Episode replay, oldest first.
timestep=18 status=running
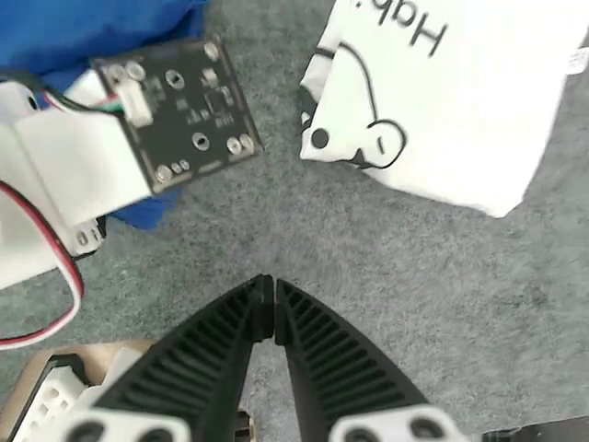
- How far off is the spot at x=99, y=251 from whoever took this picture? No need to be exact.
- 9 in
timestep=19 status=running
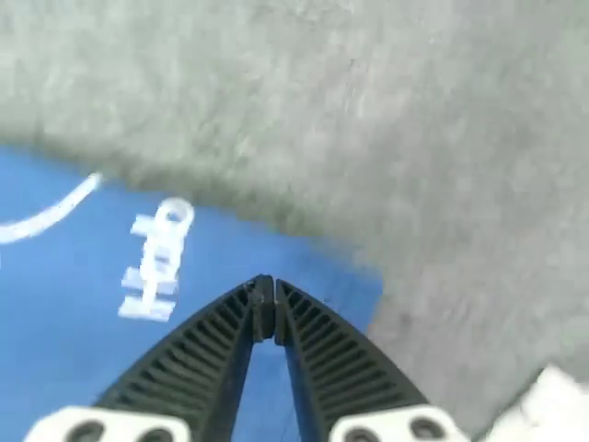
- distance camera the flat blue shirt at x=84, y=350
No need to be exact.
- 7 in
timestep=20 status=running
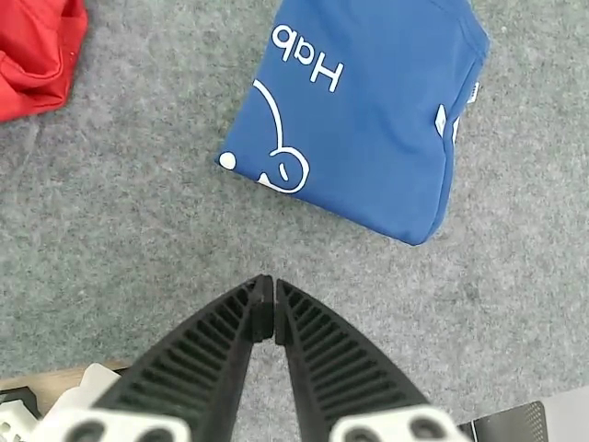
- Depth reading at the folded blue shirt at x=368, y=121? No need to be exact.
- 10 in
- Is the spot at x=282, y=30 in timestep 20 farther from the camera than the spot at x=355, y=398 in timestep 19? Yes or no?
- Yes
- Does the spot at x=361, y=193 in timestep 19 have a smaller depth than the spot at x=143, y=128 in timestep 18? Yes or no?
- No
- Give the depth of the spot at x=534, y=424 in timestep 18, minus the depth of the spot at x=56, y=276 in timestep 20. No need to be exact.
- 3 in
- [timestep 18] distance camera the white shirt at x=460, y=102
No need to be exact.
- 9 in
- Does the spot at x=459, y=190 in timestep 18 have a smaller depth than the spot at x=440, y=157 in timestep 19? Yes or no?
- No
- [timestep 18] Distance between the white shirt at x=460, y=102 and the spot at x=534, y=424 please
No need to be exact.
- 10 in
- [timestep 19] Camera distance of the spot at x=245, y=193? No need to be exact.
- 7 in
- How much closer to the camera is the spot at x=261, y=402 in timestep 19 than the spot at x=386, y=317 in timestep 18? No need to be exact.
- 3 in
